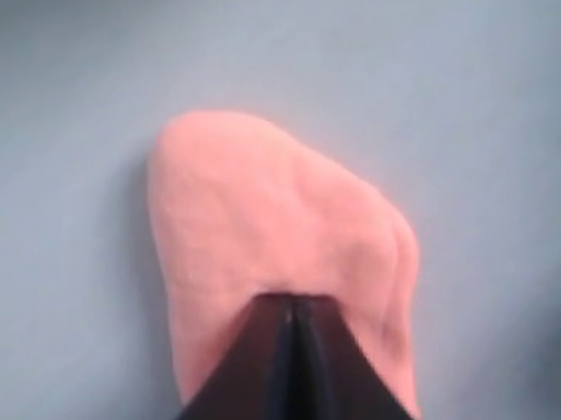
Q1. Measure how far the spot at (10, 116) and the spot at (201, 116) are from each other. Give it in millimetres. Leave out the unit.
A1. 38

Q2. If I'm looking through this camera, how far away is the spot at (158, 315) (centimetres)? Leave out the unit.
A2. 13.7

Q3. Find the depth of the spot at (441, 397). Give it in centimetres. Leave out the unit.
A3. 13.2

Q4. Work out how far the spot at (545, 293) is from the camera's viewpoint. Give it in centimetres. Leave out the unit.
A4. 12.3

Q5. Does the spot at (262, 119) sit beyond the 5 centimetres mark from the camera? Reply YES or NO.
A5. YES.

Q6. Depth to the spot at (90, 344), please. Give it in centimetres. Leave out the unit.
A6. 14.1

